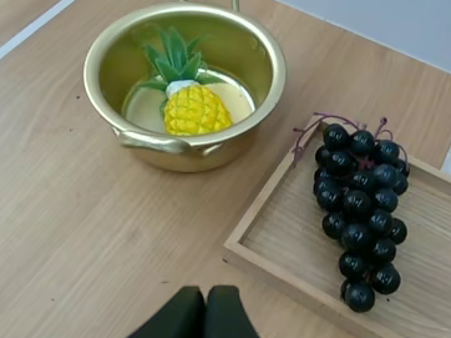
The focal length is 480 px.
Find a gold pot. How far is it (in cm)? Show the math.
Position in the image: (241, 53)
Edges: (141, 10), (239, 153)
Apparent size = √((239 - 141)² + (153 - 10)²) = 173 px
True size ≈ 15.9 cm
Depth = focal length × true size / apparent size = 480 × 15.9 / 173 = 44.1 cm
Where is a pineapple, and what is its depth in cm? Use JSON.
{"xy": [193, 110], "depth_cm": 39.1}
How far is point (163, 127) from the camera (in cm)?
44.1
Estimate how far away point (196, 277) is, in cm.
37.5
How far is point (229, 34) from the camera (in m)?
0.450
